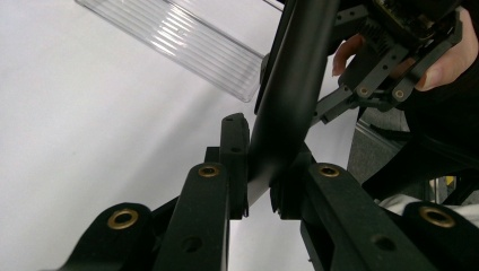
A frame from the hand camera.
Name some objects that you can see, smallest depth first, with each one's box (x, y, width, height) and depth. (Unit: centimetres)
clear plastic tray: [76, 0, 186, 102]; 32.3 cm
black chair: [363, 111, 116, 93]; 38.9 cm

